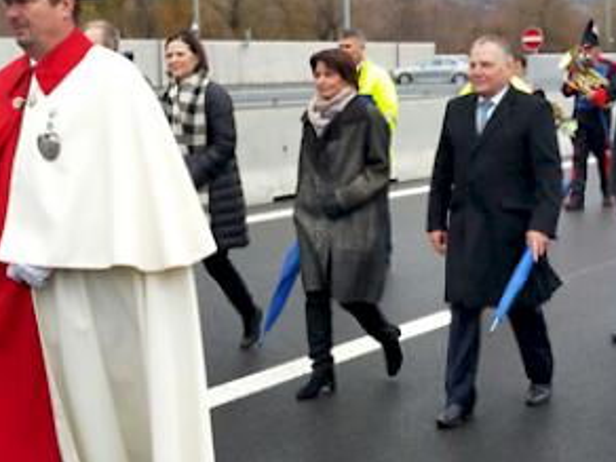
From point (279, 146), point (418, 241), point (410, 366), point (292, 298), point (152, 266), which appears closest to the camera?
point (152, 266)

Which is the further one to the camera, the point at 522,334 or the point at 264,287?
the point at 264,287

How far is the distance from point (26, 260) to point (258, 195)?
10.3 meters

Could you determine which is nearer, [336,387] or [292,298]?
[336,387]

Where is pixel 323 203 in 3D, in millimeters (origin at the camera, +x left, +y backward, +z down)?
(-85, -6552, -148)

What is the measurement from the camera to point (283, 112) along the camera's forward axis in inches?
571

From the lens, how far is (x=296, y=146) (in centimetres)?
1456

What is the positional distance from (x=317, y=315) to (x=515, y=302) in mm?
1048

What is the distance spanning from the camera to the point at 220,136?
6.94 metres

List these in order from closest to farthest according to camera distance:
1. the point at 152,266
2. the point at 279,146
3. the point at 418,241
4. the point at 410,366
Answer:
the point at 152,266
the point at 410,366
the point at 418,241
the point at 279,146

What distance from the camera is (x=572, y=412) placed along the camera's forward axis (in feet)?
20.6

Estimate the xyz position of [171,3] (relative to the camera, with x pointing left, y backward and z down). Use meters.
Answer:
(7.65, -68.30, -12.80)

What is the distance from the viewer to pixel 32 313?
4053 mm

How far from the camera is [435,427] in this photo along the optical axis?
6.01 meters

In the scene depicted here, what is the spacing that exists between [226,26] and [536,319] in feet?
212

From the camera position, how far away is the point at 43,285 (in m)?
3.98

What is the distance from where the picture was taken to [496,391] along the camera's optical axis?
263 inches

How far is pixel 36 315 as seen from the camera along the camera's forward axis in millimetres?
4046

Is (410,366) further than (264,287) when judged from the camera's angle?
No

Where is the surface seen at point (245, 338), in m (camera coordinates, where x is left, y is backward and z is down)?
(0.39, -7.67, 0.67)

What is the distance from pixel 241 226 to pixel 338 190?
1213 millimetres

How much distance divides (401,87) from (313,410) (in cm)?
3453

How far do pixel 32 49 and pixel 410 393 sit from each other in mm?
3293
